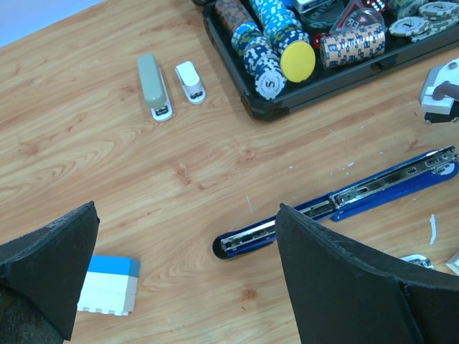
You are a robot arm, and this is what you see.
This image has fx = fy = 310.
Prompt: Give the along-axis distance from the fingertip plane to the stapler located at <150, 73>.
Response: 310 millimetres

Prompt: How far must you still advance to be level with the white-and-blue block located at <108, 293>?
Response: 33 millimetres

Prompt: Sideways adjustment for the white-and-blue block located at <108, 293>?
Response: left: 88 millimetres

